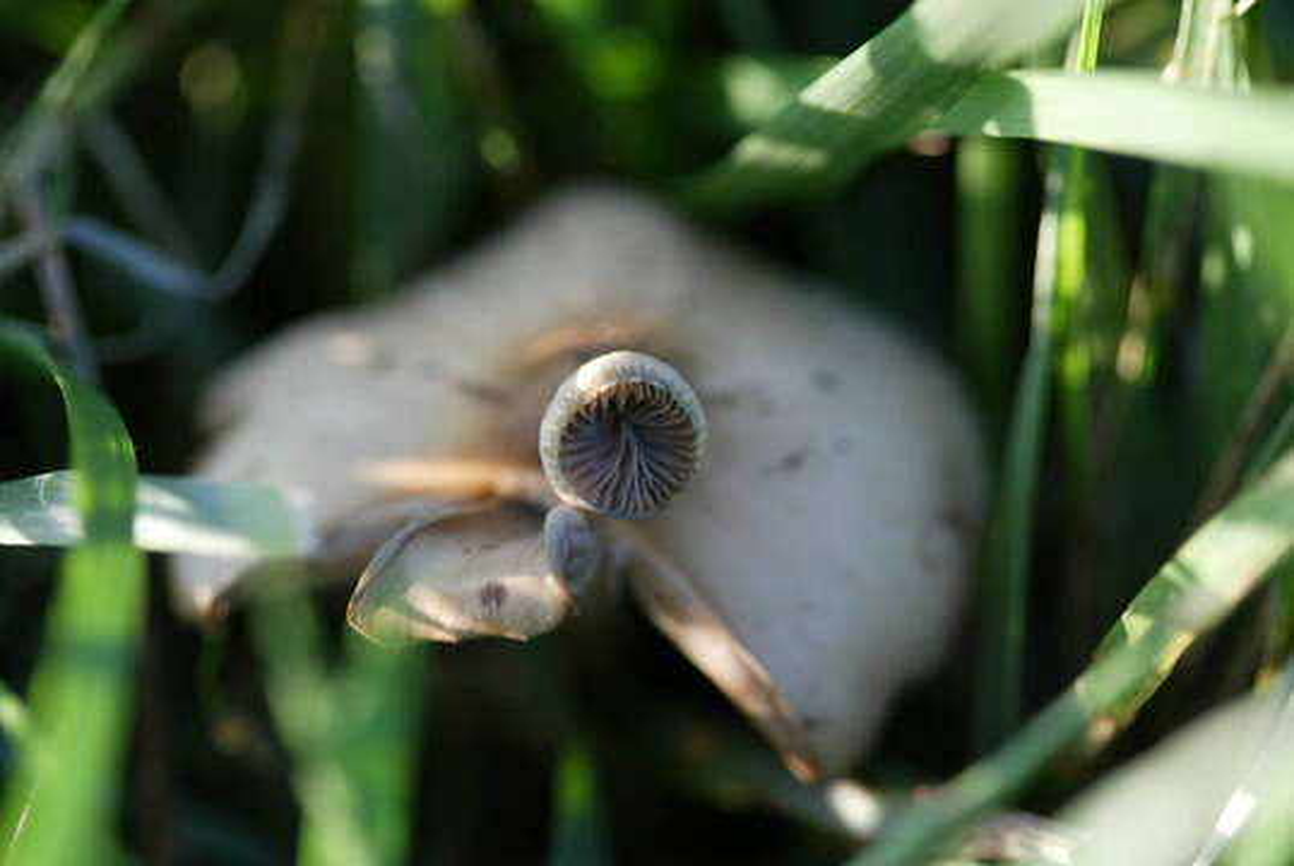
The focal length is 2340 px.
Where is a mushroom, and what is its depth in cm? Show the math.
Position in the image: (722, 441)
Endpoints: (217, 383), (968, 535)
Span in pixels = sqrt((968 - 217)^2 + (535 - 383)^2) = 766 px
Actual span: about 5.0 cm
Depth = focal length * actual span / span in pixels = 2340 * 5.0 / 766 = 15.3 cm
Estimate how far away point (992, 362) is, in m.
0.166
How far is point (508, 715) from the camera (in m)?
0.165
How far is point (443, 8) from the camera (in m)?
0.165
